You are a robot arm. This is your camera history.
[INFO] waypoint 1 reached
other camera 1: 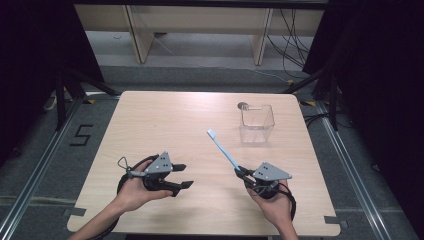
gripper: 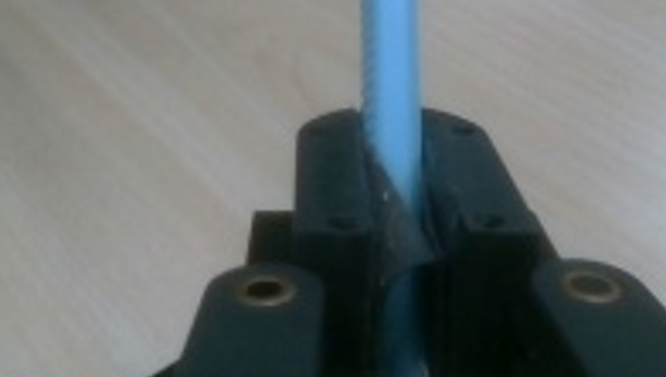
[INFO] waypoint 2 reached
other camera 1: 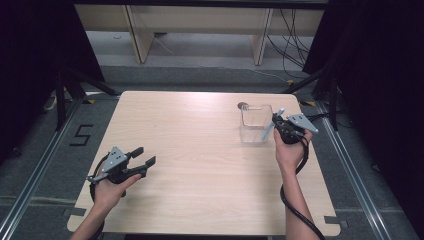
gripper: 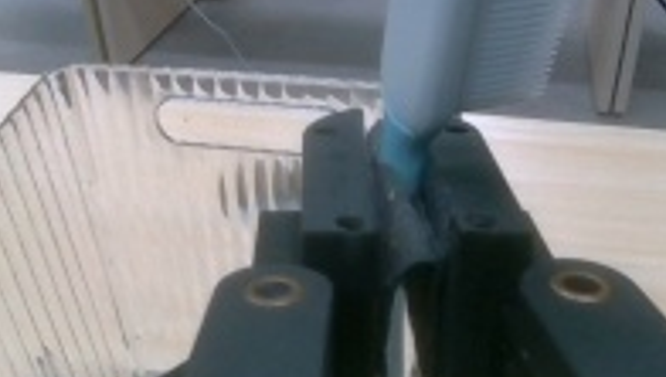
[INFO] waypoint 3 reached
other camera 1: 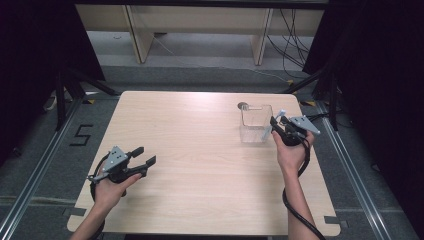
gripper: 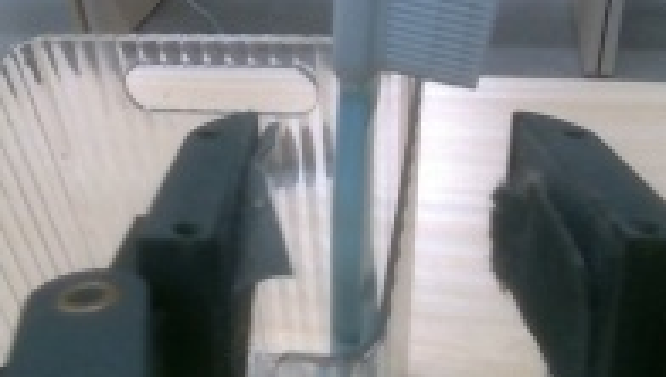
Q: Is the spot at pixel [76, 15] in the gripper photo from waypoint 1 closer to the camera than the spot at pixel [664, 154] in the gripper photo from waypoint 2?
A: Yep
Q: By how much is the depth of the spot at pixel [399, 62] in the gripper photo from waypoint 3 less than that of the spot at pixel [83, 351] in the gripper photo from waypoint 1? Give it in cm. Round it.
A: 7 centimetres
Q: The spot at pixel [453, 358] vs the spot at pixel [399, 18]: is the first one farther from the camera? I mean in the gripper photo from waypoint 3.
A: Yep
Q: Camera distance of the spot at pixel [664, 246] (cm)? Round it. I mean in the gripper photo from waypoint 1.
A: 22 centimetres
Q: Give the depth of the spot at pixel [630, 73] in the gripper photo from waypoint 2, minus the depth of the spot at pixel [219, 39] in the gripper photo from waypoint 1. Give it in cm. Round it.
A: 129 centimetres
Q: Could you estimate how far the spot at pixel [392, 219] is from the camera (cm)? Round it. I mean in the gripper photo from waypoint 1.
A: 8 centimetres
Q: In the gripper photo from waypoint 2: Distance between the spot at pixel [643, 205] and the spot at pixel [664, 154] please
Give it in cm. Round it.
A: 5 centimetres
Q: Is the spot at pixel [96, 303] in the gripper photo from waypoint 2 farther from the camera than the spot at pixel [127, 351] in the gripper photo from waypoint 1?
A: Yep
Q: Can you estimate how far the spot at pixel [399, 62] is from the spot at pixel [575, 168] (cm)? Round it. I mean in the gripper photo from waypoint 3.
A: 3 centimetres
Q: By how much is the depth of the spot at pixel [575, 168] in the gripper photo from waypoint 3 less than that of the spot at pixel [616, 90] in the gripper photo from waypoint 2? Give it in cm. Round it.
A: 151 centimetres
